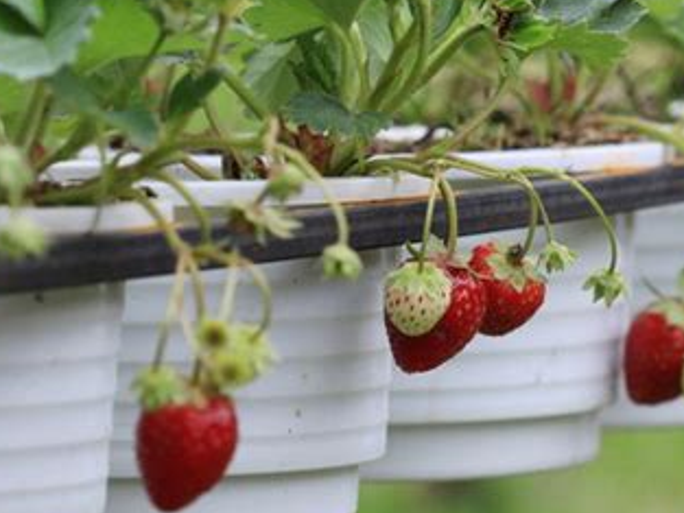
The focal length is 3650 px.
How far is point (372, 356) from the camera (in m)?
1.230
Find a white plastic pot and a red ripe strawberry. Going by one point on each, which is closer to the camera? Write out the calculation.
White plastic pot: pixel (282, 402), depth ≈ 120.2 cm
Red ripe strawberry: pixel (184, 448), depth ≈ 106.2 cm
Depths: 106.2 < 120.2
Closer: red ripe strawberry
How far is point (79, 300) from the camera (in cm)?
109.0
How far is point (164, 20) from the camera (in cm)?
107.8
